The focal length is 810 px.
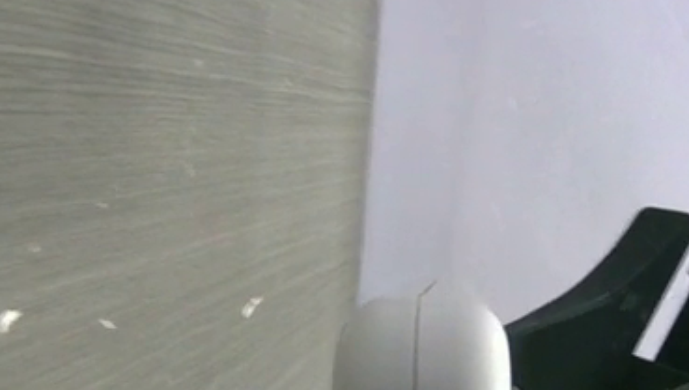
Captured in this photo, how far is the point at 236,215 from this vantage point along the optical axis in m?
0.479

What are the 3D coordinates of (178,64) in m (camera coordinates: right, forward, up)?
(-0.075, 0.397, 0.059)

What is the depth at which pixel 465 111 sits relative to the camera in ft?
2.526

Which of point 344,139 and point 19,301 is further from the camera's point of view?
point 344,139

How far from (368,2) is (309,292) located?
0.265 metres

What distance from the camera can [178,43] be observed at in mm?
396

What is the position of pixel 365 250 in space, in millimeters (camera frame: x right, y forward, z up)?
(22, 800, -56)

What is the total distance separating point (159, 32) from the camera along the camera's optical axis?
1.237 feet

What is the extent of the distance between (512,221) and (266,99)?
342 mm

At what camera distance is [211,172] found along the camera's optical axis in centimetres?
44.1

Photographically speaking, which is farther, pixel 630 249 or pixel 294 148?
pixel 294 148

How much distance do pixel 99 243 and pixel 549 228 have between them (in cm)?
51.3

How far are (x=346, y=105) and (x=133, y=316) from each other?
1.154ft

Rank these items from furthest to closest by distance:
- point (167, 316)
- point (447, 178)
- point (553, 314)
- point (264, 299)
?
point (447, 178)
point (264, 299)
point (167, 316)
point (553, 314)

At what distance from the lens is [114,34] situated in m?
0.343

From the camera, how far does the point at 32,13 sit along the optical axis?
29.4 centimetres

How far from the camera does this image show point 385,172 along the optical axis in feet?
2.597

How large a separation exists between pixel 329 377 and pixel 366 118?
0.780 feet

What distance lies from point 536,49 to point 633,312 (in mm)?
534

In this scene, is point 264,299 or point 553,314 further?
point 264,299

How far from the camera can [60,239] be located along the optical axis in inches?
12.40

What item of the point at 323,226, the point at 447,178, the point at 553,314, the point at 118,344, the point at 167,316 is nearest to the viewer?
the point at 553,314

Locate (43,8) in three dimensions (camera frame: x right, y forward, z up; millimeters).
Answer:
(-101, 299, 63)
